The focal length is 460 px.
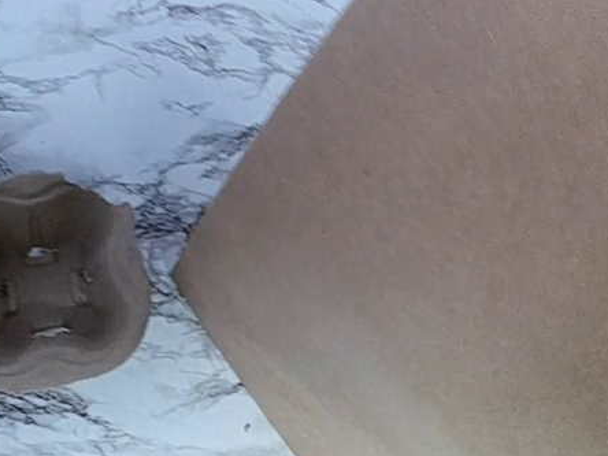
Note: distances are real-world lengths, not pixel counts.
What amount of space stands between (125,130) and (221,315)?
139 millimetres

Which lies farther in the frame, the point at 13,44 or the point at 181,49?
the point at 181,49

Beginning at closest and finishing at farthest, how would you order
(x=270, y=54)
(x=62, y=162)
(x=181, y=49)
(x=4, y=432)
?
(x=4, y=432) → (x=62, y=162) → (x=181, y=49) → (x=270, y=54)

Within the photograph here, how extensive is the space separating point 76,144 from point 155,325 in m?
0.123

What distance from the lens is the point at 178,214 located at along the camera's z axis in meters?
0.278

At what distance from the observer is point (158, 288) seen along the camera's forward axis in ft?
0.842

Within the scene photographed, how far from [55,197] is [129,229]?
1.61 inches

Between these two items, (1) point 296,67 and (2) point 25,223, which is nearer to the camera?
(2) point 25,223

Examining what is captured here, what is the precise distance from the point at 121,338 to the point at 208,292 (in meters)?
0.052

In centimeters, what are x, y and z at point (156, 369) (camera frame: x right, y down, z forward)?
(-8.2, 7.8, 24.0)

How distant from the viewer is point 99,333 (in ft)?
0.668

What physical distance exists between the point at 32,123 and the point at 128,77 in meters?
0.075

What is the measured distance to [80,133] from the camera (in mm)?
264

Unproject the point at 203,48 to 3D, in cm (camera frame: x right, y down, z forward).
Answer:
(-7.5, -13.8, 33.1)

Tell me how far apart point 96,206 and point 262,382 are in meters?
0.124

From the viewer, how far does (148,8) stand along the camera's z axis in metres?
0.321

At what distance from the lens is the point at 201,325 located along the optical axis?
258 mm

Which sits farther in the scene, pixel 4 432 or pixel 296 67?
pixel 296 67

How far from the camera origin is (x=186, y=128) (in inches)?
11.84

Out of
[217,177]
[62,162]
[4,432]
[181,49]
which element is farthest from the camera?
[181,49]

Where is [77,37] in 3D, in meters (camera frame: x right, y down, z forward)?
(-0.159, -0.139, 0.285)

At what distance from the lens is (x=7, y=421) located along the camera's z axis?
0.630ft

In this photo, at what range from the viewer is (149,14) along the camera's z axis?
32.0 centimetres
